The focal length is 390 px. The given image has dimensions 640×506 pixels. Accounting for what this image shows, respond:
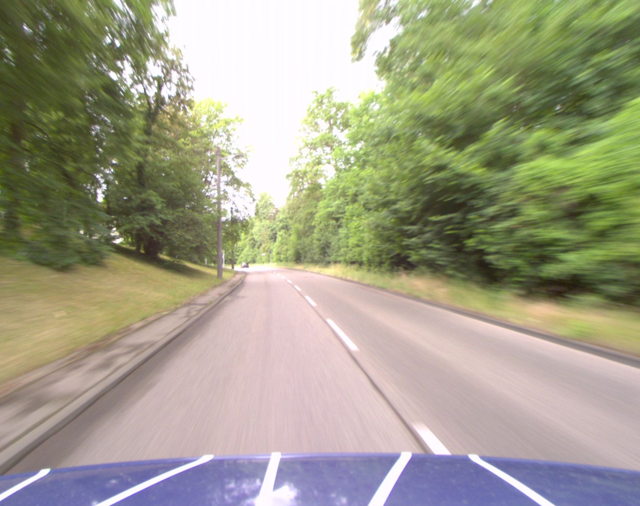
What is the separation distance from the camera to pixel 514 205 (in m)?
9.27

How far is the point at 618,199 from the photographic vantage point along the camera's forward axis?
7.80m

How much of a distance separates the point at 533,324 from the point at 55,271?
11.6 meters

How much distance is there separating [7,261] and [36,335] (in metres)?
4.69

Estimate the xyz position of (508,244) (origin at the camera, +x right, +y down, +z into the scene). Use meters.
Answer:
(4.22, -0.17, 9.37)

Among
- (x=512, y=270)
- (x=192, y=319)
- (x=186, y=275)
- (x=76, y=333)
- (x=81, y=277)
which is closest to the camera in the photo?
(x=76, y=333)

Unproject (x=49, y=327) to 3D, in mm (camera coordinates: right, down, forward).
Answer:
(-5085, 1394, 6647)

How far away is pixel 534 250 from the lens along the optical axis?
8.91 meters

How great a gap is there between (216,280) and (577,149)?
19.5 meters

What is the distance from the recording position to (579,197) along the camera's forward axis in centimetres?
839

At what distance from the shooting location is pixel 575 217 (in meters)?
9.55

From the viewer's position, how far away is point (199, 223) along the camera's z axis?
22210 mm

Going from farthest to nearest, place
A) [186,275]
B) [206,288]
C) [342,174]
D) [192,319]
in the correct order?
[342,174], [186,275], [206,288], [192,319]

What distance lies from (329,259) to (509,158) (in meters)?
25.5

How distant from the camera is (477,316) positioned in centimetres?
949

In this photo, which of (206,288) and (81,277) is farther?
(206,288)

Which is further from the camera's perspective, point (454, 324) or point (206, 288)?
point (206, 288)

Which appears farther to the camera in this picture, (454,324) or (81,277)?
(81,277)

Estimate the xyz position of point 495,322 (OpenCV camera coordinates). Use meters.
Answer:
(3.77, 1.54, 8.92)

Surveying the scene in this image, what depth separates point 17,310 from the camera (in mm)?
6821

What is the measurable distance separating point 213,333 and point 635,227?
27.9 ft

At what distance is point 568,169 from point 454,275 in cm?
498

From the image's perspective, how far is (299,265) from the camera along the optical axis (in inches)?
2077
